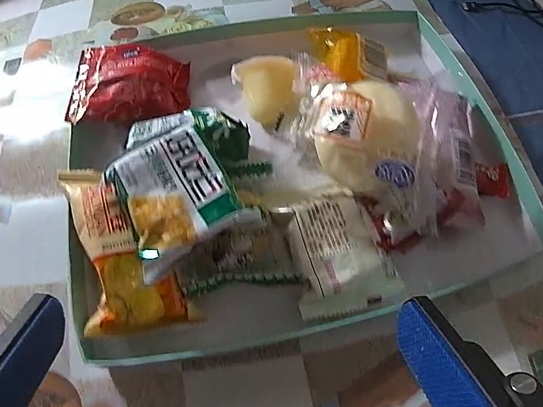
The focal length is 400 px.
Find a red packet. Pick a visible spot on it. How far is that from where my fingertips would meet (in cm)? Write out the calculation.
Where the fingertips would meet: at (229, 289), depth ≈ 12.9 cm
Red packet: at (129, 86), depth ≈ 26.4 cm
Ahead = object depth - fingertip depth = 26.4 - 12.9 = 13.5 cm
Right of the fingertips ≈ -6.8 cm
Down from the fingertips ≈ -10.0 cm
Straight-line distance = sqrt(ahead^2 + right^2 + down^2) = sqrt(13.5^2 + (-6.8)^2 + (-10.0)^2) = 18.1 cm
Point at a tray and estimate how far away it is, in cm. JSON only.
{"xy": [522, 187], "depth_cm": 22.5}
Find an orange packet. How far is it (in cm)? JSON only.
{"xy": [129, 281], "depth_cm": 19.6}
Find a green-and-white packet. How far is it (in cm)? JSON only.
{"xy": [184, 187], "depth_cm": 19.7}
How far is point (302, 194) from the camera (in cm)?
24.9
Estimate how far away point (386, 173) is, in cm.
17.9
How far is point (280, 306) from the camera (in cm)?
21.9
